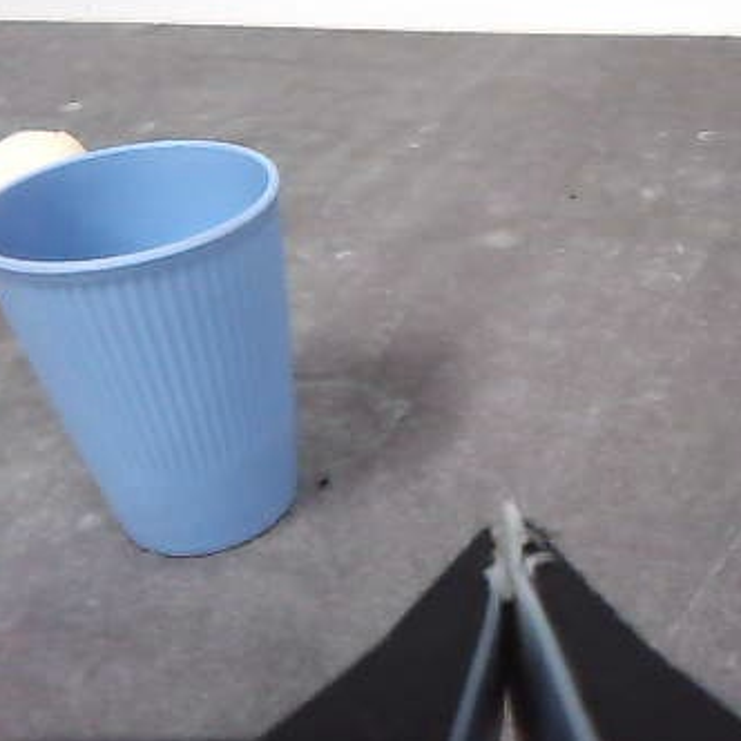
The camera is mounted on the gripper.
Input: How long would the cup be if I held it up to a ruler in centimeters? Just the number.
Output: 12.5
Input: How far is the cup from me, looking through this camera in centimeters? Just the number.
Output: 26.3
